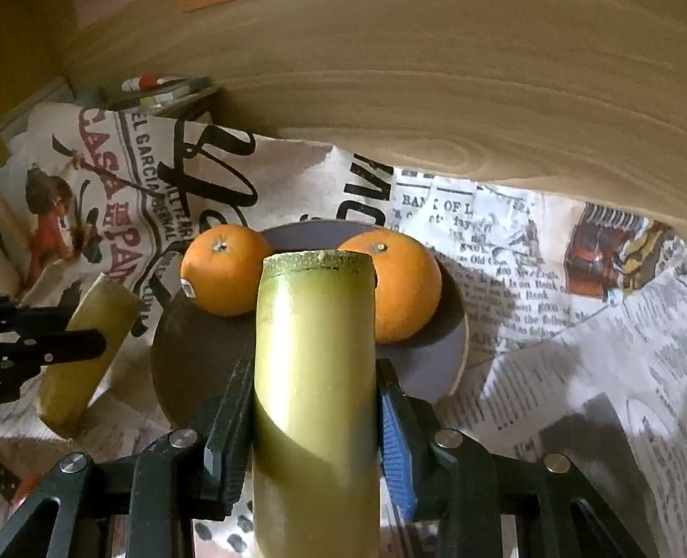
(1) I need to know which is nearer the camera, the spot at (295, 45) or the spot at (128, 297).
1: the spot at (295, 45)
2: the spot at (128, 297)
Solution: 2
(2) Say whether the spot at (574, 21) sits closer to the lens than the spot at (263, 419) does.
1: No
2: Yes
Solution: 1
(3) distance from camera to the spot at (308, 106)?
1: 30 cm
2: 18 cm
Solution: 1
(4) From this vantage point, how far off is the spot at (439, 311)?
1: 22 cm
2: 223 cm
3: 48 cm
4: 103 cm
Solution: 1
